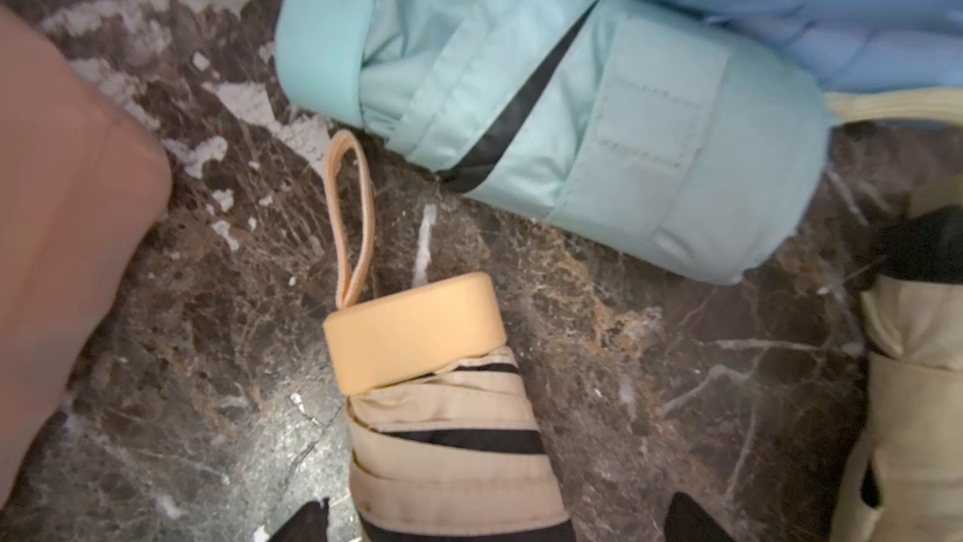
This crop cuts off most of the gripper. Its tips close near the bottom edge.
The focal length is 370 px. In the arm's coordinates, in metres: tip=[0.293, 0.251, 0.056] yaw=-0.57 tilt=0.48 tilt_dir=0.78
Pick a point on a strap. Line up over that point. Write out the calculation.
Strap: pixel (910, 106)
Where the gripper would land: (493, 510)
Gap right in the image ~ 0.132 m
Gap up in the image ~ 0.113 m
Image right, in the arm's axes = (cos(yaw), sin(yaw)) = (cos(-0.57), sin(-0.57)) = (0.842, -0.540)
Image up, in the arm's axes = (-sin(yaw), cos(yaw)) = (0.540, 0.842)
Move = gap right * image right + gap up * image up = 0.132 * (0.842, -0.540) + 0.113 * (0.540, 0.842) = (0.172, 0.024) m
Goal = tip + move = (0.293, 0.251) + (0.172, 0.024) = (0.465, 0.275) m
Length of the move = sqrt(0.172**2 + 0.024**2) = 0.174 m
Lined up before moving (within 0.02 m)? 0.174 >= 0.02, so no
